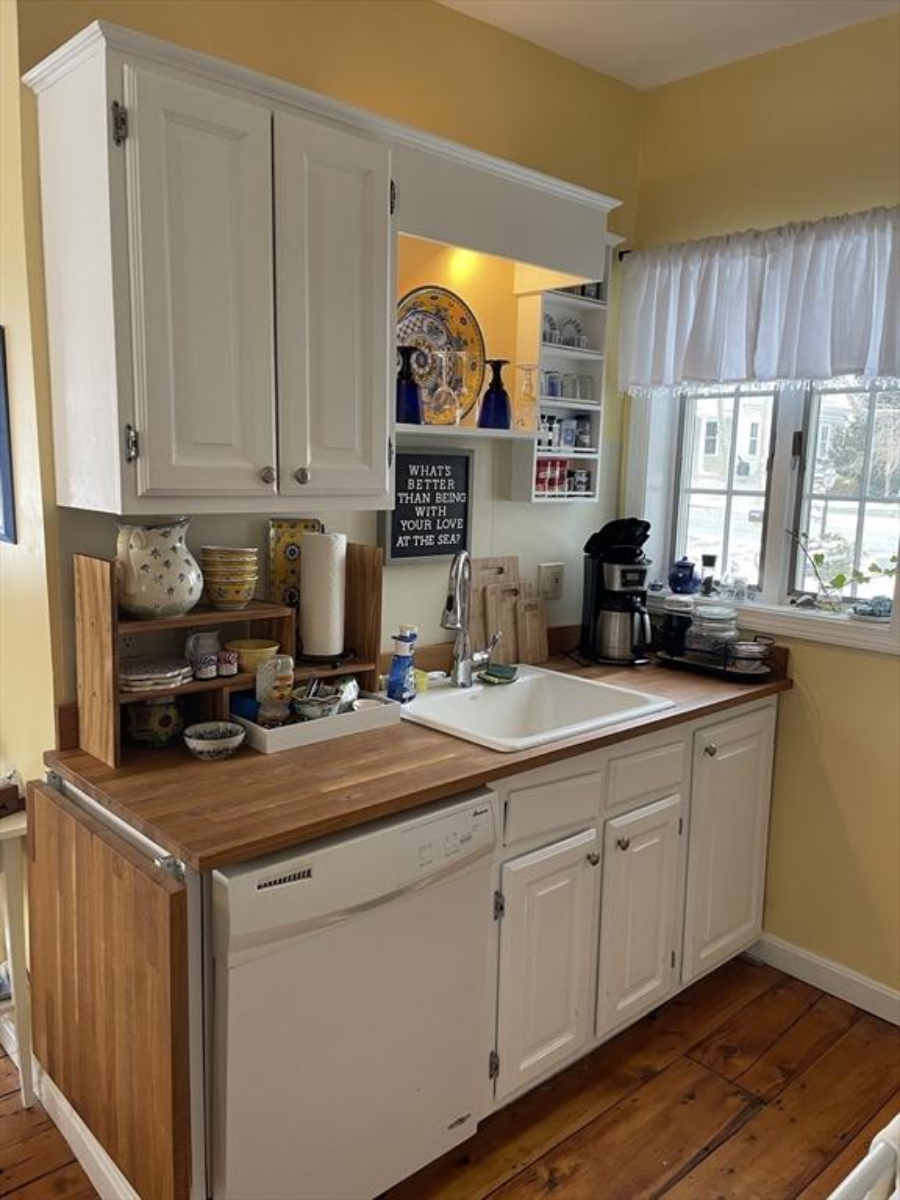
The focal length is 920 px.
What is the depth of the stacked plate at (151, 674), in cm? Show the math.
Edge pixels: (118, 678), (192, 675)
Real size ≈ 15.3 cm
Size in pixels = √((192 - 118)² + (678 - 675)²) = 74 px
Depth = focal length × real size / size in pixels = 920 × 15.3 / 74 = 190.2 cm
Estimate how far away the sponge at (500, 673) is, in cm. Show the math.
Edge pixels: (477, 672), (517, 677)
Real size ≈ 11.5 cm
Size in pixels = √((517 - 477)² + (677 - 672)²) = 40 px
Depth = focal length × real size / size in pixels = 920 × 11.5 / 40 = 264.5 cm
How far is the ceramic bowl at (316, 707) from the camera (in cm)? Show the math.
Edge pixels: (293, 710), (338, 705)
Real size ≈ 10.1 cm
Size in pixels = √((338 - 293)² + (710 - 705)²) = 45 px
Depth = focal length × real size / size in pixels = 920 × 10.1 / 45 = 206.5 cm
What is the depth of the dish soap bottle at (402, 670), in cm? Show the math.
Edge pixels: (403, 626), (400, 703)
Real size ≈ 19.6 cm
Size in pixels = √((403 - 400)² + (703 - 626)²) = 77 px
Depth = focal length × real size / size in pixels = 920 × 19.6 / 77 = 234.2 cm
